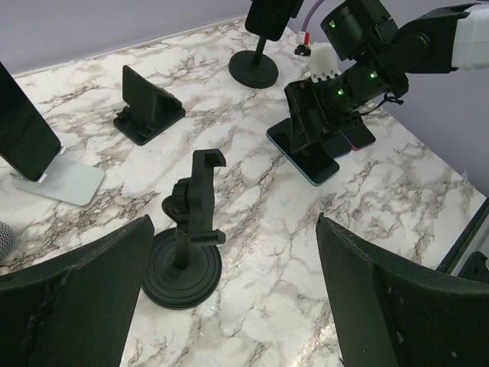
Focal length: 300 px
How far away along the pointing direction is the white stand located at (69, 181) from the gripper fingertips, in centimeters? 20.5
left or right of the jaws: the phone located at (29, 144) left
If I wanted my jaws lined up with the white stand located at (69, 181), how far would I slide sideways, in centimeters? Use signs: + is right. -25.4
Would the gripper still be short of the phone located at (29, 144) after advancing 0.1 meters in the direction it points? Yes.
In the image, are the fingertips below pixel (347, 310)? No.
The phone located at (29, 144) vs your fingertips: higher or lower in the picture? Higher.
